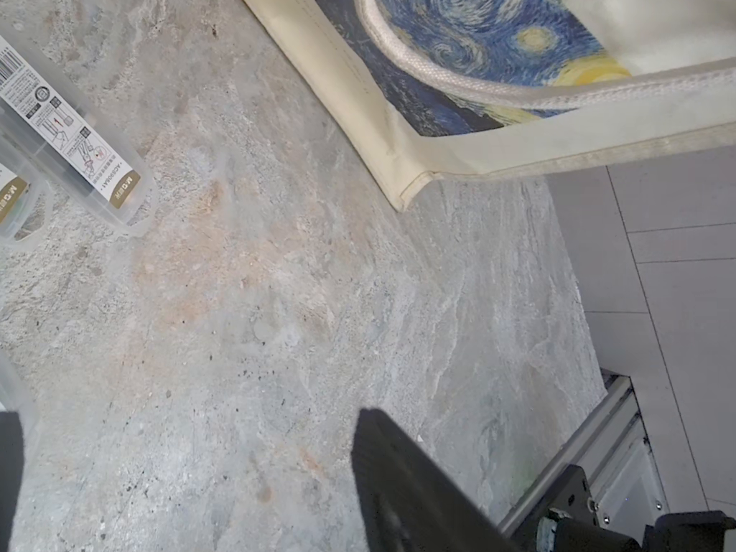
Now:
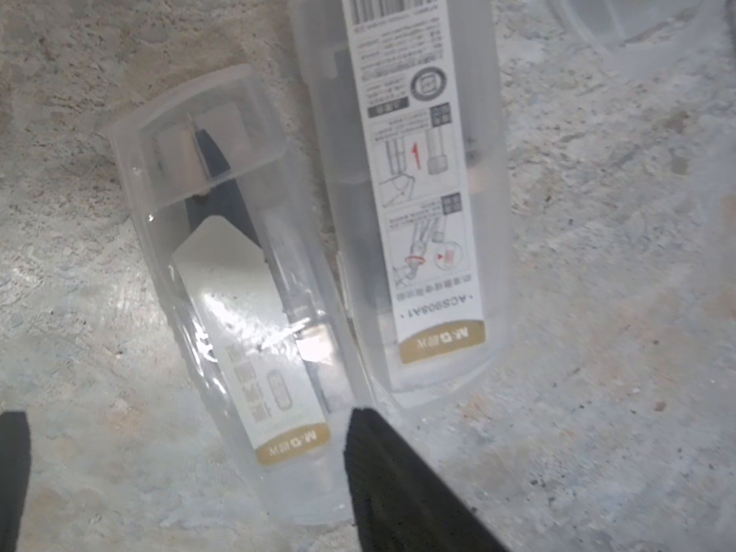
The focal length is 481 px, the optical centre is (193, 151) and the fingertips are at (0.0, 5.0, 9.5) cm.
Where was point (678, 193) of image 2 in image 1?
[105, 283]
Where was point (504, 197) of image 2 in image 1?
out of view
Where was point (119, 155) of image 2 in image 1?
out of view
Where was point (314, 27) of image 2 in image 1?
out of view
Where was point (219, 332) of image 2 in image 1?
out of view
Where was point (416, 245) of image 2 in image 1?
out of view
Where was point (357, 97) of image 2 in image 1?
out of view
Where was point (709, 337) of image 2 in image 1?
[167, 342]
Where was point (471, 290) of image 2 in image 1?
out of view
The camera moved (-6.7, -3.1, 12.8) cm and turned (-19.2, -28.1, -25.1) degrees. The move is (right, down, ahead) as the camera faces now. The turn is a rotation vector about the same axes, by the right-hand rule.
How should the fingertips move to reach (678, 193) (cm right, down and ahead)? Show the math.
In image 1: (105, 283)
Lens distortion: small
With the camera's turn undone = (105, 283) rotated by (19.2, 28.1, 25.1) degrees = (328, 125)
Disparity in x = 328 - 678 = -350 px
Pixels from centre = 328 - 193 = 135 px
Depth = (focal length * move right - pixels from centre * move ahead) / disparity = (481 * (-6.7) - 135 * 12.8) / (-350) = (-3222.7 - 1728) / (-350) = -4950.7 / (-350) = 14.1 cm
Right of the camera ~ 14.3 cm
Down from the camera ~ 1.1 cm
Offset = (right, down, depth) - fingertips = (14.3, 1.1, 14.1) - (0.0, 5.0, 9.5) = (14.3, -3.9, 4.6) cm
Would closing now pinch that exact spot? no
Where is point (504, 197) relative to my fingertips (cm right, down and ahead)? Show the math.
In image 1: out of view, so can't triangulate
Depth ~ 12.6 cm
Right of the camera = (x - centre x) * depth / focal length = (504 - 193) * 12.6 / 481 = 8.1 cm
Down from the camera = (y - centre y) * depth / focal length = (197 - 151) * 12.6 / 481 = 1.2 cm
Offset = (right, down, depth) - fingertips = (8.1, 1.2, 12.6) - (0.0, 5.0, 9.5) = (8.1, -3.8, 3.1) cm
Would closing now pinch that exact spot? no
